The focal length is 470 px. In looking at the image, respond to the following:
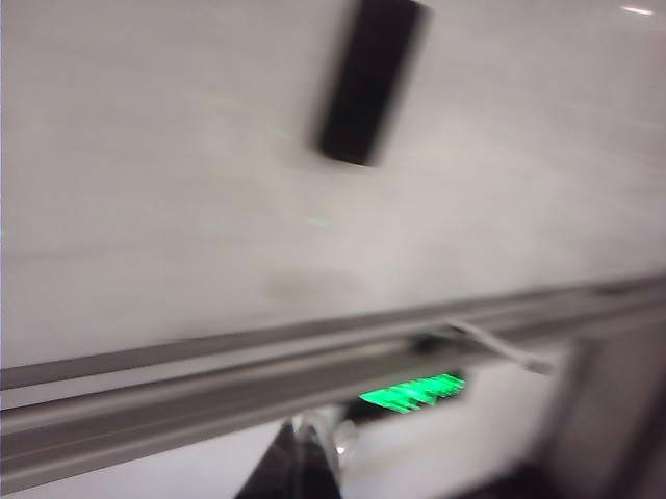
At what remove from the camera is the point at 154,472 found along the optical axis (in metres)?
0.448

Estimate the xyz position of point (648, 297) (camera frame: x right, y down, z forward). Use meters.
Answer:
(0.504, 0.077, 0.780)

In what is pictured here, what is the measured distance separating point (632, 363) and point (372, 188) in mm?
1136

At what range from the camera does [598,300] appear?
0.735 m

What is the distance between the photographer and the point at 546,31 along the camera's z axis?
448 millimetres

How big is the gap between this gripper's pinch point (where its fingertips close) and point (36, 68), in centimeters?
28.1

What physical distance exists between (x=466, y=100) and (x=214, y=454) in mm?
423

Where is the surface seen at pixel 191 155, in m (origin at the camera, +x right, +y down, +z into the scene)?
(-0.107, -0.068, 0.337)

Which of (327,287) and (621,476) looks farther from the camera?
(621,476)

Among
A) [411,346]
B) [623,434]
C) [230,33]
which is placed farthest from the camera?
[623,434]

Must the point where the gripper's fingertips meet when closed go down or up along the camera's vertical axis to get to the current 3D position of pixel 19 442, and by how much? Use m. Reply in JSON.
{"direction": "down", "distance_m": 0.095}

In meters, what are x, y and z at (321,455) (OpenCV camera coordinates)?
(-0.004, 0.037, 0.085)

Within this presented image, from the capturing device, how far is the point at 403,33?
0.351m

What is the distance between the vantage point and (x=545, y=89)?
48.4 centimetres

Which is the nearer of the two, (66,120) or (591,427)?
(66,120)

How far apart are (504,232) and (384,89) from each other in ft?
0.895

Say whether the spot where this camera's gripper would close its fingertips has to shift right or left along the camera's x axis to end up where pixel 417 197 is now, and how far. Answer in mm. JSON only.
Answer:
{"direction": "right", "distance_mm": 84}

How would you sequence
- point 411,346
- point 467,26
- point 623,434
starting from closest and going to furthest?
point 467,26
point 411,346
point 623,434

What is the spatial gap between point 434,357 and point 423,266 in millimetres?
100

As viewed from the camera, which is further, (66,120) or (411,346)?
(411,346)

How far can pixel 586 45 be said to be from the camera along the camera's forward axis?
48.3 centimetres

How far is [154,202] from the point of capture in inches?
13.36

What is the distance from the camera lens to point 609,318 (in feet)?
2.256

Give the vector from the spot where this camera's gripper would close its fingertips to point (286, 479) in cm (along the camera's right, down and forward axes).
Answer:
(0.0, 0.1, -1.5)

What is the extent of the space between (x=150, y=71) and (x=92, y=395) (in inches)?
9.81

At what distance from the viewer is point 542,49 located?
456mm

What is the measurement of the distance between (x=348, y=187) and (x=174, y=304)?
0.176 m
